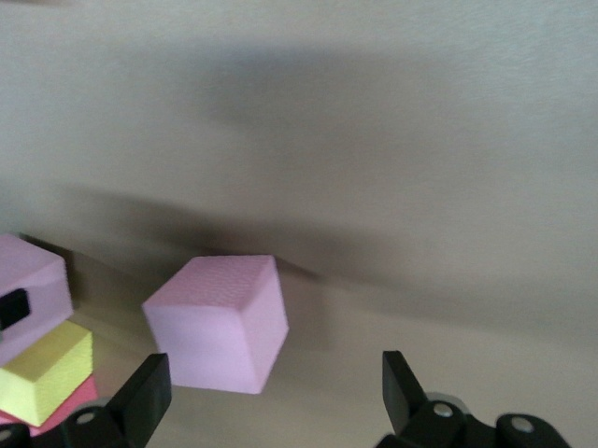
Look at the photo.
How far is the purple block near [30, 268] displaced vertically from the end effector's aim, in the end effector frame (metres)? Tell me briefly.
Just 0.017 m up.
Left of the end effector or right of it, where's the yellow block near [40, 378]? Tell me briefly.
That's left.
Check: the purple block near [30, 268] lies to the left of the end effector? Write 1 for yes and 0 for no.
1
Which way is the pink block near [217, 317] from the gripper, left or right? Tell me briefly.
Easy: left.
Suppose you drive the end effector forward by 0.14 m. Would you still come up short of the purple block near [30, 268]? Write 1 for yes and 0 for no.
0
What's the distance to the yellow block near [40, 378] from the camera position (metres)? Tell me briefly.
0.278 m from the camera.
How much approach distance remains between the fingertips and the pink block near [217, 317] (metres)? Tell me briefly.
About 0.030 m.
